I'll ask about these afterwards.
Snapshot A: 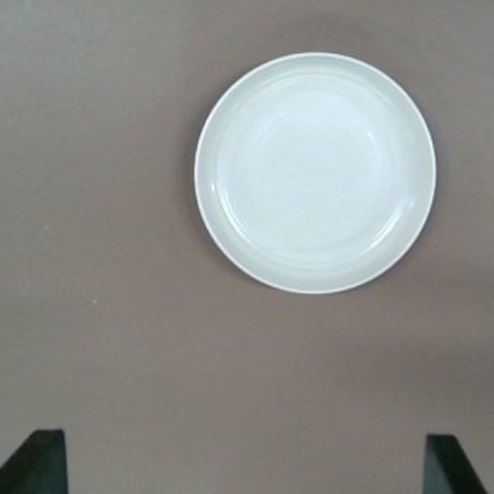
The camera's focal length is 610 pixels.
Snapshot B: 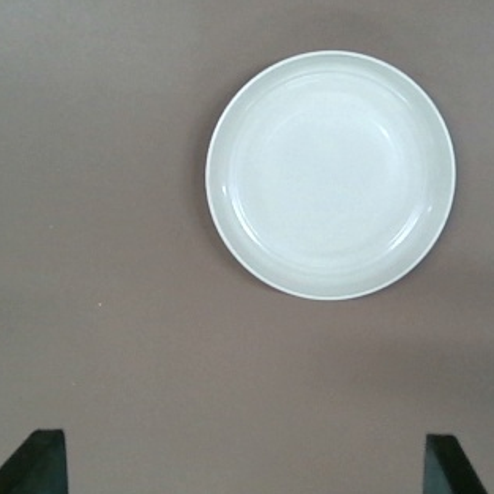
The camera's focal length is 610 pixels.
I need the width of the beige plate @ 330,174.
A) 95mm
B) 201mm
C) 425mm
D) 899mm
B)

